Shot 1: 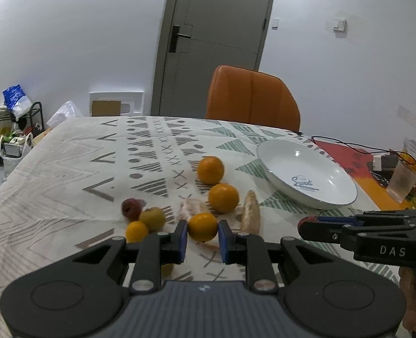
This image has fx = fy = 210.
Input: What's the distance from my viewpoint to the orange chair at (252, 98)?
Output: The orange chair at (252, 98) has a depth from the camera of 0.848 meters.
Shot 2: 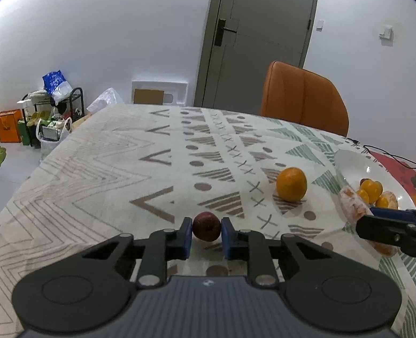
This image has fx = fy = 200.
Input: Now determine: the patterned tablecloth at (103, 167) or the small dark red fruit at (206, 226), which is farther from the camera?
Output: Measured from the camera, the farther of the patterned tablecloth at (103, 167) and the small dark red fruit at (206, 226) is the patterned tablecloth.
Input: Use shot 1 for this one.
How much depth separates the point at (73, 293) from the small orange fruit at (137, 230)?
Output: The depth of the small orange fruit at (137, 230) minus the depth of the point at (73, 293) comes out to 0.139 meters.
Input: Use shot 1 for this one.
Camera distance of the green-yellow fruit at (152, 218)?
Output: Measured from the camera, the green-yellow fruit at (152, 218) is 0.204 meters away.
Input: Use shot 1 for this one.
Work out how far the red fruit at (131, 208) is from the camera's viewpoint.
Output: The camera is separated from the red fruit at (131, 208) by 0.211 meters.
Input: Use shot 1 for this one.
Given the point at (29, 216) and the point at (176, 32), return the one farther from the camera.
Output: From the camera's viewpoint, the farther of the point at (29, 216) and the point at (176, 32) is the point at (176, 32).
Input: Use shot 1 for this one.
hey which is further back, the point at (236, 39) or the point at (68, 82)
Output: Seen from the camera, of the point at (236, 39) and the point at (68, 82) the further one is the point at (236, 39).
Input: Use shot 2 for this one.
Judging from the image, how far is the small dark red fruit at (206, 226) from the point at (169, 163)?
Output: The distance from the small dark red fruit at (206, 226) to the point at (169, 163) is 0.123 meters.
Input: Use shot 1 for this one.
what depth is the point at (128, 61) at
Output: In camera coordinates, the point at (128, 61) has a depth of 1.365 meters.
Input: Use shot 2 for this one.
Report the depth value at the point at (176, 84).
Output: In camera coordinates, the point at (176, 84) has a depth of 1.464 meters.
